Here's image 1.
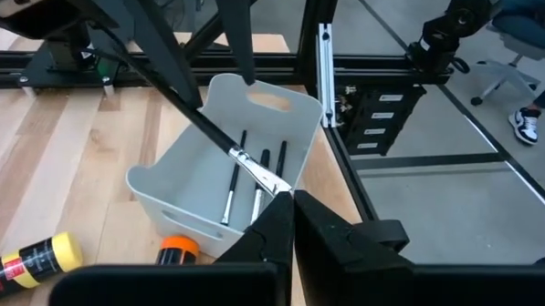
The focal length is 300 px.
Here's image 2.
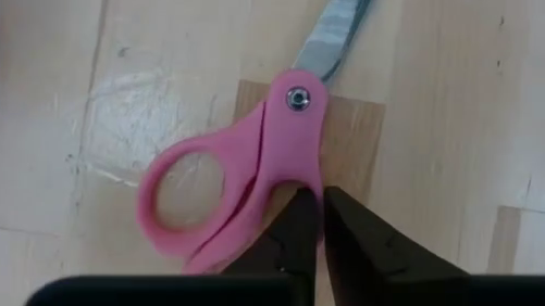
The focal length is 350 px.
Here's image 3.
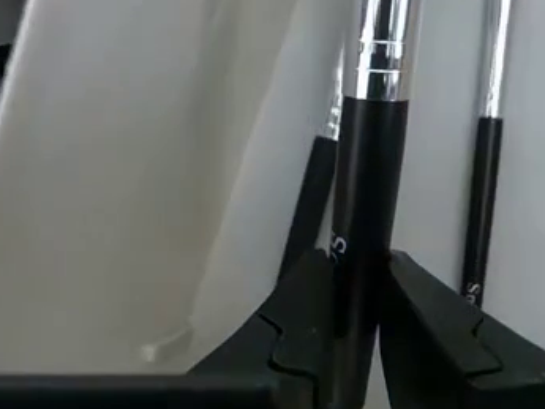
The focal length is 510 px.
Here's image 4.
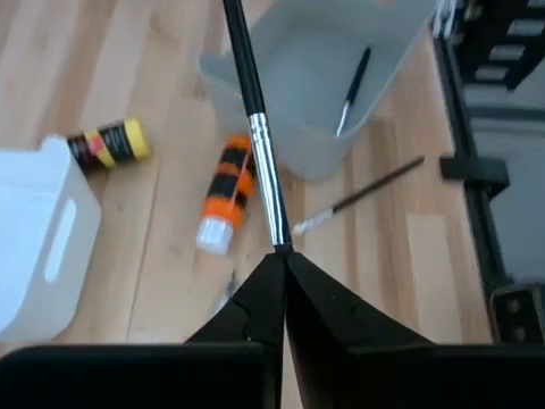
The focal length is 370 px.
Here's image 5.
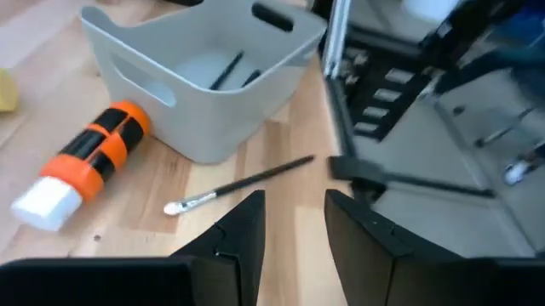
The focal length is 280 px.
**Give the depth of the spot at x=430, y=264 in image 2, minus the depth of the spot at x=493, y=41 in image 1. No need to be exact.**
-2.9 m

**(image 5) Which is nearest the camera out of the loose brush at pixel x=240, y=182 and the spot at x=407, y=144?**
the loose brush at pixel x=240, y=182

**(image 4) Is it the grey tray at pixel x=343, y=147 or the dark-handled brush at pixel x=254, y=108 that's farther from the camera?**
the grey tray

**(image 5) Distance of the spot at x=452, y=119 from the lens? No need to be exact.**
roughly 2.3 m

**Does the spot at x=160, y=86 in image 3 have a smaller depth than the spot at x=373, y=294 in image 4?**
yep

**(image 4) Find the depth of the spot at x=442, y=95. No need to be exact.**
roughly 0.4 m

